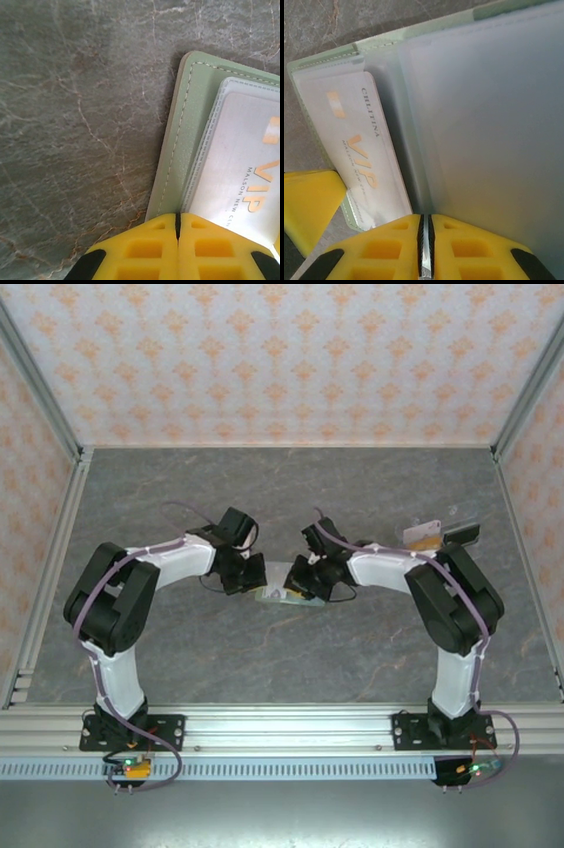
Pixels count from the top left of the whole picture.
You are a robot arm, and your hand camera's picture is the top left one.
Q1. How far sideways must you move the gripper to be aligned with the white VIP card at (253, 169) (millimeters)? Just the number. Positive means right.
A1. 31

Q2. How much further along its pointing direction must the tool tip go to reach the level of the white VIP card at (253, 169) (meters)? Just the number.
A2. 0.012

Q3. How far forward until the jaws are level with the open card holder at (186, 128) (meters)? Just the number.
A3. 0.005

